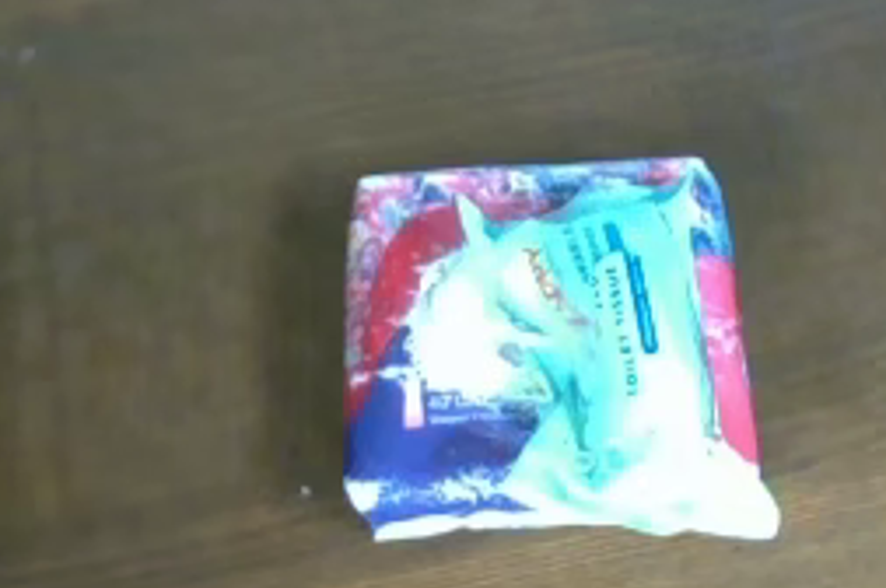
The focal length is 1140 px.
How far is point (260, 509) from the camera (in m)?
0.419
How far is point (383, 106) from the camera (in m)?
0.475
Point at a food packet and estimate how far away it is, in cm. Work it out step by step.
Position in the image: (544, 309)
Edges: (348, 348), (740, 348)
Size in the image = 740 - 348 = 392 px
Actual size ≈ 13.0 cm
Depth = focal length * actual size / size in the image = 1140 * 13.0 / 392 = 37.8 cm
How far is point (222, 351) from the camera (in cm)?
44.2
